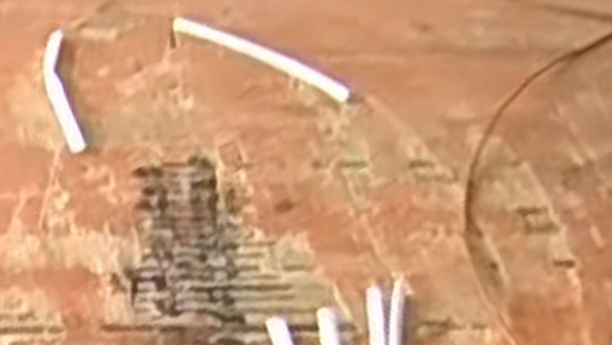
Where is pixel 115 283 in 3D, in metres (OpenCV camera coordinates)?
(-0.116, 0.068, 0.760)

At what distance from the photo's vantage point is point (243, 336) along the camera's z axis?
0.737 m

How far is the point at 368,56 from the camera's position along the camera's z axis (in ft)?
3.442

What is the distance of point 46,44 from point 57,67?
0.038 m

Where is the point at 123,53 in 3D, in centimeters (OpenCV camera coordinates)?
(-14.4, -9.4, 98.6)

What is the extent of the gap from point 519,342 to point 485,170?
176mm

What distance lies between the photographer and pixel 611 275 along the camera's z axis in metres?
0.823

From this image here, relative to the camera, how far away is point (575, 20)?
47.37 inches

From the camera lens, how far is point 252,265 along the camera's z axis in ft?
2.614

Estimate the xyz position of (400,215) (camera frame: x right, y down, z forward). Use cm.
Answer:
(6.3, 2.9, 86.0)

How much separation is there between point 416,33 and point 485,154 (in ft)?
0.586

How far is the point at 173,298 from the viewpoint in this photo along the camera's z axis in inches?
29.86

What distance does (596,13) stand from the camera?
117.8 centimetres

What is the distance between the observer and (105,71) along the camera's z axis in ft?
3.144

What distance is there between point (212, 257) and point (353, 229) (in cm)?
10.3

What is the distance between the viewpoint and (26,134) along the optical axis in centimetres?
87.8
